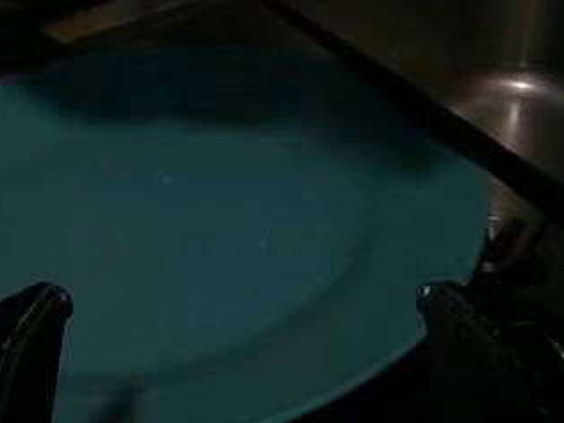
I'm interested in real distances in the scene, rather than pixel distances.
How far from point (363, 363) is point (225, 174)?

11.6 centimeters

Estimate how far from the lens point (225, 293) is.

20.8 centimeters

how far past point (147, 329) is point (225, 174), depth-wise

6.1 centimeters

